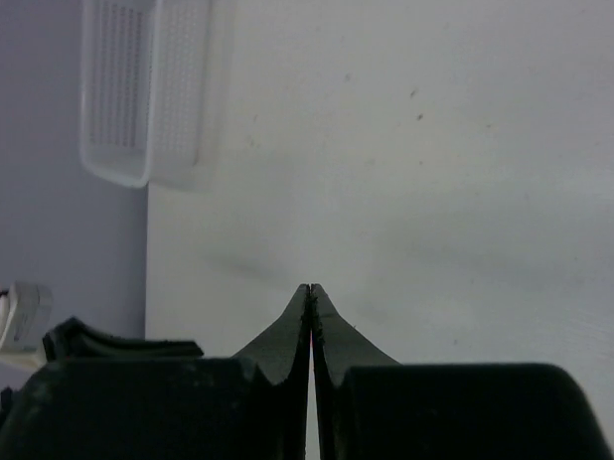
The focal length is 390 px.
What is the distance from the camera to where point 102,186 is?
0.771 metres

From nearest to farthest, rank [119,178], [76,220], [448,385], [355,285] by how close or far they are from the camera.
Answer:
[448,385]
[355,285]
[119,178]
[76,220]

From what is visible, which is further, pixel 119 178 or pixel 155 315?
pixel 155 315

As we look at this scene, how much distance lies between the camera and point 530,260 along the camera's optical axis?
0.340 metres

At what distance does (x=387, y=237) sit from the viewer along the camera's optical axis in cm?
43.3

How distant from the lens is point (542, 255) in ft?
1.091

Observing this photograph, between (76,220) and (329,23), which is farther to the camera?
(76,220)

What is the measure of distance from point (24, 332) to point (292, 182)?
0.332 m

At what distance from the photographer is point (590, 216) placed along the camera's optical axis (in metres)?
0.308

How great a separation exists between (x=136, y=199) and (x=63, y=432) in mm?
866

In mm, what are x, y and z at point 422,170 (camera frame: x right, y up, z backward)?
(119, 61, -401)

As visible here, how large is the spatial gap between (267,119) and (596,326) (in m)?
0.443

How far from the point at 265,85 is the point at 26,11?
432 mm

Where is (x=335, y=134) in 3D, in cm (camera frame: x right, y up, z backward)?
(3.4, 11.5, -47.2)

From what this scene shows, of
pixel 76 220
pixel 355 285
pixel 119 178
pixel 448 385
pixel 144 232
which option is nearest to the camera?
pixel 448 385

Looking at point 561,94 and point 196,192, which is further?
point 196,192

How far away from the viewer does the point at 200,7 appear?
621 millimetres

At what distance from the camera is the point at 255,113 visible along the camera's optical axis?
563mm

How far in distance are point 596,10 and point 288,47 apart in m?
0.337

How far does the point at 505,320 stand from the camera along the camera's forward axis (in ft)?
1.170

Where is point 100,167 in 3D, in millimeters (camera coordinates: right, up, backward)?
(-358, 109, -684)

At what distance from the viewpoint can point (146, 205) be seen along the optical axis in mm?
842

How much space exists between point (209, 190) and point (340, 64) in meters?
0.303
